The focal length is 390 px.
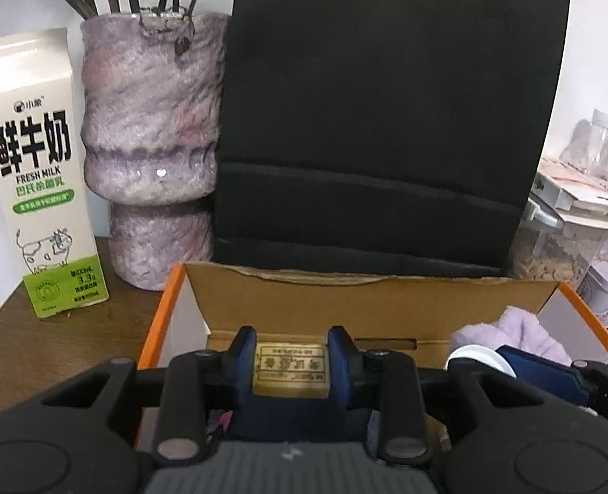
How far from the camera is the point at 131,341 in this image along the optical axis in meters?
0.28

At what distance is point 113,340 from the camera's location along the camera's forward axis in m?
0.28

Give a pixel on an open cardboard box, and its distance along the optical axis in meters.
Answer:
(364,298), 0.287 meters

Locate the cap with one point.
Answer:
(478, 358)

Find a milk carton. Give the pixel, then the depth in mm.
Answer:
[42,176], 234 mm

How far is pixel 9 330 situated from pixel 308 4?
355mm

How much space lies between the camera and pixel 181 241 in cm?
32.5

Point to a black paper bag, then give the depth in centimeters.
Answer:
(390, 103), 26.4 centimeters

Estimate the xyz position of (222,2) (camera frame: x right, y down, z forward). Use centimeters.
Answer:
(-7.7, -23.5, 31.4)

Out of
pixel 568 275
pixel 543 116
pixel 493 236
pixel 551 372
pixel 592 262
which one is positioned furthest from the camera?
pixel 592 262

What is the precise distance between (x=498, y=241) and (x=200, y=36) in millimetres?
286

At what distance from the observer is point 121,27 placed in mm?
210

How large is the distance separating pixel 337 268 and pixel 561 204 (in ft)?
0.69

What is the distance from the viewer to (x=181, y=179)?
27.9 cm

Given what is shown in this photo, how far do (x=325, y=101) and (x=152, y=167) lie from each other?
135 millimetres

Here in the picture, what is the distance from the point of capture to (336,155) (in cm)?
28.4

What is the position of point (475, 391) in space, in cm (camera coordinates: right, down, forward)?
(3.9, 3.3, 7.8)

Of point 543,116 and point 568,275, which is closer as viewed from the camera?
point 543,116

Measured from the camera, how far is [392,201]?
29.9cm

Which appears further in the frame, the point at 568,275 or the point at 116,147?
the point at 568,275

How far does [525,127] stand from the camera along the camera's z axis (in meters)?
0.25
